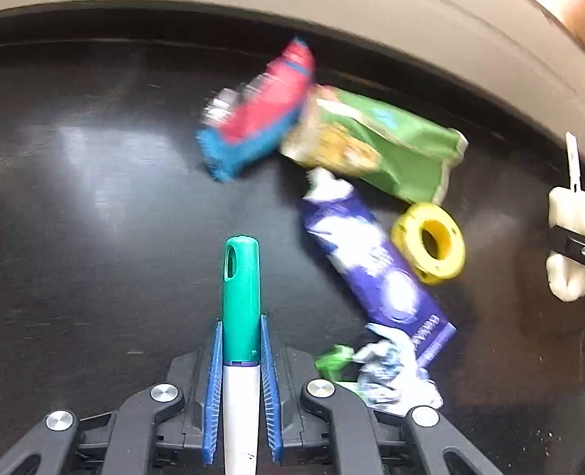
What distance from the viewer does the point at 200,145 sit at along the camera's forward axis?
0.263 meters

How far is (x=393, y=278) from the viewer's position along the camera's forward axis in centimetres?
23.6

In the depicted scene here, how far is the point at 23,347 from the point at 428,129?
35.5cm

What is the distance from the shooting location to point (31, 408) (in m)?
0.152

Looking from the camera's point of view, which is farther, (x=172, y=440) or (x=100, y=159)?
(x=100, y=159)

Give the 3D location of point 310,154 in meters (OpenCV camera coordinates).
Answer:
(0.015, -0.065, 0.259)

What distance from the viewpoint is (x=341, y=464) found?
0.195 feet

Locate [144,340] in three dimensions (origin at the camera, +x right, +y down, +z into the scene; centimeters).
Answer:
(-9.4, 6.7, 19.6)

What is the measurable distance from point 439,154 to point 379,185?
6.3 cm

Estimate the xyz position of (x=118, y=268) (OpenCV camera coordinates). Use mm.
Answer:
(-117, 21, 208)

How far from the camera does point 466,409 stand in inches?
9.73

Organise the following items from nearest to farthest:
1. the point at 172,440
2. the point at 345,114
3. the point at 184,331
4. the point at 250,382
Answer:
the point at 172,440
the point at 250,382
the point at 184,331
the point at 345,114

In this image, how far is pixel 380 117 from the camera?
25.6cm

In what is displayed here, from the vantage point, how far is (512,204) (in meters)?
0.369

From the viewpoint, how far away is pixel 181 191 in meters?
0.244

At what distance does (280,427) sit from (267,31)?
334mm

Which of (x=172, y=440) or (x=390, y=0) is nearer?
(x=172, y=440)

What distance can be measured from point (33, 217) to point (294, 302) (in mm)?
207

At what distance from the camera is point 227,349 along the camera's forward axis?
118 mm

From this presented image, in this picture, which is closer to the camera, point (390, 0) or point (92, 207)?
point (92, 207)

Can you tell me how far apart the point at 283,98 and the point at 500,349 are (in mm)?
313

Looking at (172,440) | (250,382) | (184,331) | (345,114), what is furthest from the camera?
(345,114)

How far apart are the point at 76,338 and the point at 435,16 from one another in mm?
427
